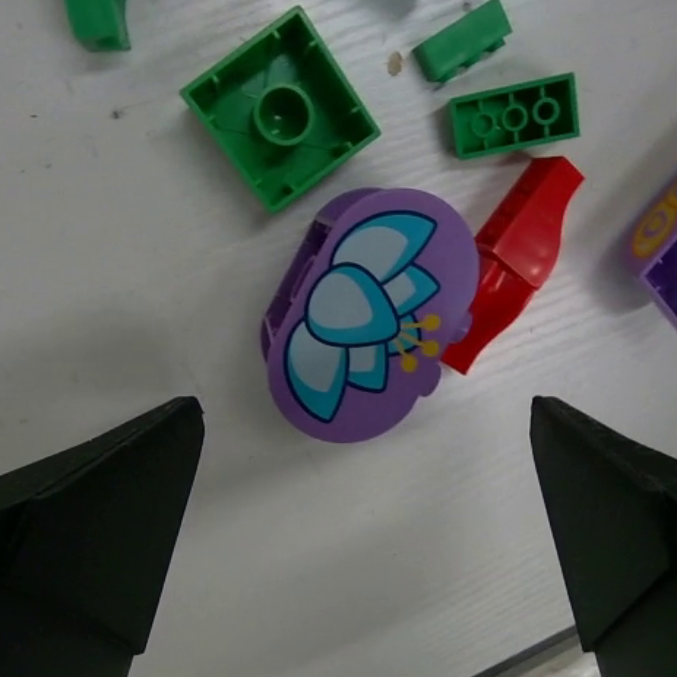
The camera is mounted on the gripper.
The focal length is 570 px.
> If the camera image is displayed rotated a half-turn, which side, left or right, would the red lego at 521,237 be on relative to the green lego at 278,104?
left
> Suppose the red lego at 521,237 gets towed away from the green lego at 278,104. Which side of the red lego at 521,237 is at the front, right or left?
right
